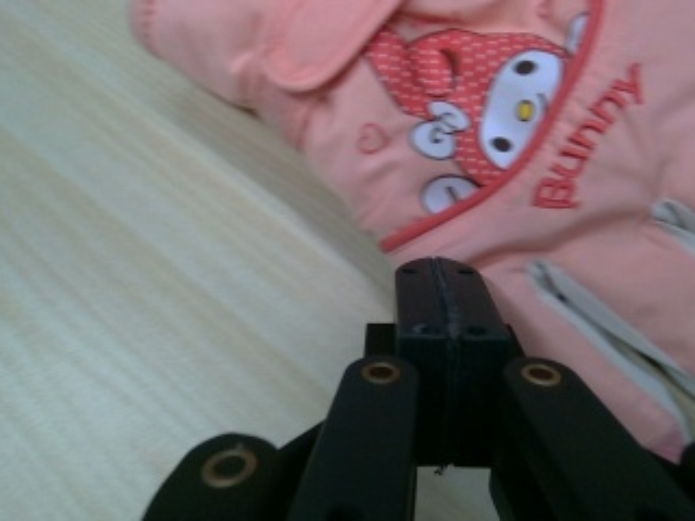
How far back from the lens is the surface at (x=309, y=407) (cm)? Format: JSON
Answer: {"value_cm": 12.0}
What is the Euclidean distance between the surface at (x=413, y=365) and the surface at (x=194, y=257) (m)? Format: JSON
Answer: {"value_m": 0.086}
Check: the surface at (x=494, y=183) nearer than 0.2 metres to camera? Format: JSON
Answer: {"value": true}
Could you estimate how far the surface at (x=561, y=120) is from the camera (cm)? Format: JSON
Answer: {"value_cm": 9.6}
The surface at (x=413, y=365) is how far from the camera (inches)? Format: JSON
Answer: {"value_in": 2.8}
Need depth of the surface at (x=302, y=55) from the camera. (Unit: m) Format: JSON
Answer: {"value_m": 0.110}
